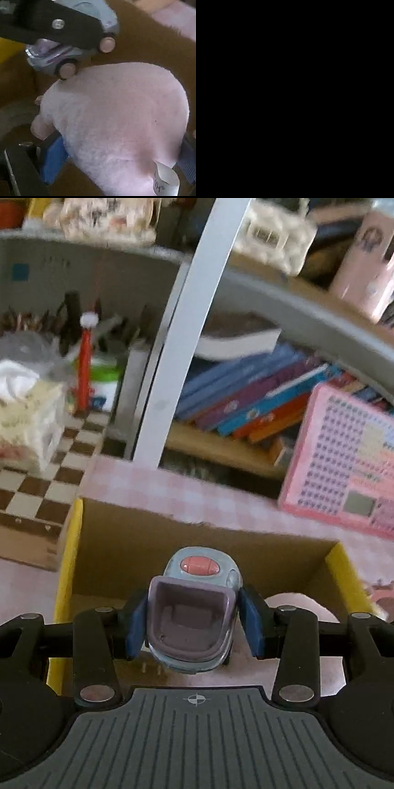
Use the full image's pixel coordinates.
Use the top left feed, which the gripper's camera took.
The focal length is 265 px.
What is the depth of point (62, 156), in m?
0.12
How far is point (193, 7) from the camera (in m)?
0.52
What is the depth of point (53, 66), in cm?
15.6
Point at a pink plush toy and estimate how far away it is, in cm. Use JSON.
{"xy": [118, 117], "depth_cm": 11.3}
